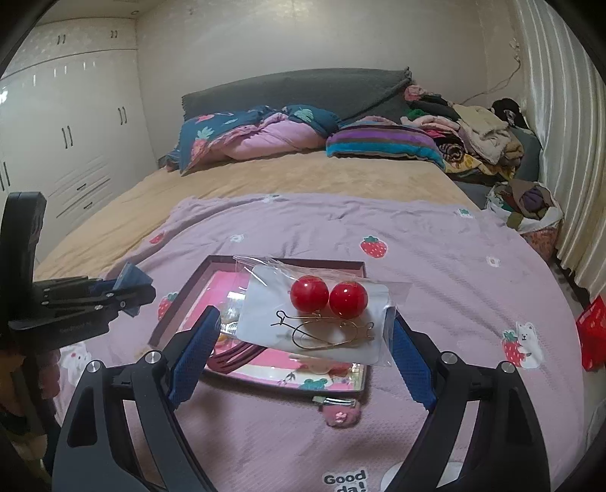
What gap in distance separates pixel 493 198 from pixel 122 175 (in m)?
3.318

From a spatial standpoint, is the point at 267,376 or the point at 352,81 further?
the point at 352,81

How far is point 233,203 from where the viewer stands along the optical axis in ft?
2.234

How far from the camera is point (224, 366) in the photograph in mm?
270

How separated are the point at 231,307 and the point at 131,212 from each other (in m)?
1.071

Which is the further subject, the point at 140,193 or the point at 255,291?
the point at 140,193

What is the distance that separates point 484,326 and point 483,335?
20 mm

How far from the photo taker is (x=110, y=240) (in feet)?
2.179

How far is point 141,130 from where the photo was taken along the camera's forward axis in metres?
2.025

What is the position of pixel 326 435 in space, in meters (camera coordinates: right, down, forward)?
(0.029, 0.208, 0.195)

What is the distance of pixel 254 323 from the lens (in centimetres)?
10.8

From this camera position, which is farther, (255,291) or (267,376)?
(267,376)

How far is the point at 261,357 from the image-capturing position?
29.1cm

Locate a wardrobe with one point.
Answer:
(68, 133)

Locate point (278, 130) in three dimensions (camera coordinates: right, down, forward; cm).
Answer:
(-12.5, -67.3, 119.4)

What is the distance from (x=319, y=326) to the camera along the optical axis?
0.342ft

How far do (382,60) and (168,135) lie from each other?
239.9 cm

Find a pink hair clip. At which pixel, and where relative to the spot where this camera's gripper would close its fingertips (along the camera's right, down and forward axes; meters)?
[339,413], offset (0.039, 0.136, 0.068)

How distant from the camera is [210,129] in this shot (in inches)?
45.38
